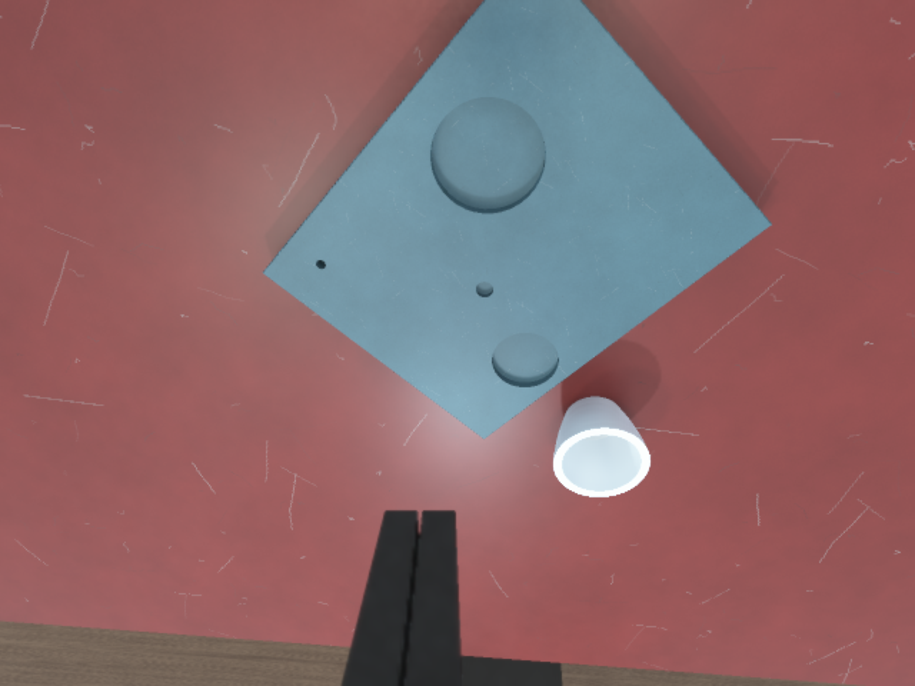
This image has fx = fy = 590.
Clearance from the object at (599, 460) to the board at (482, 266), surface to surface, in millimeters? 20 mm
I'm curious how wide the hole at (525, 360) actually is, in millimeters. 34 mm
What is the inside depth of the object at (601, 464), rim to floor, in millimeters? 32 mm
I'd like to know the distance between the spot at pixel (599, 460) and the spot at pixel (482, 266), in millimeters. 135 mm
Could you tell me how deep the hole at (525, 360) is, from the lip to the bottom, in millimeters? 4 mm
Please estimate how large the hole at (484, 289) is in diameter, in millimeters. 8 mm
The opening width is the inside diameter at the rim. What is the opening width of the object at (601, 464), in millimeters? 41 mm
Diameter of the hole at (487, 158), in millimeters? 48 mm
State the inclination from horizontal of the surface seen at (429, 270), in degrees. 0 deg
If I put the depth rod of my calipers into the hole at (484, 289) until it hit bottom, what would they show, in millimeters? 3 mm
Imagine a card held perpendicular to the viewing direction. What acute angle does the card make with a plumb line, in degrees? 57 deg
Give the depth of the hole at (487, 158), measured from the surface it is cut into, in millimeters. 6 mm
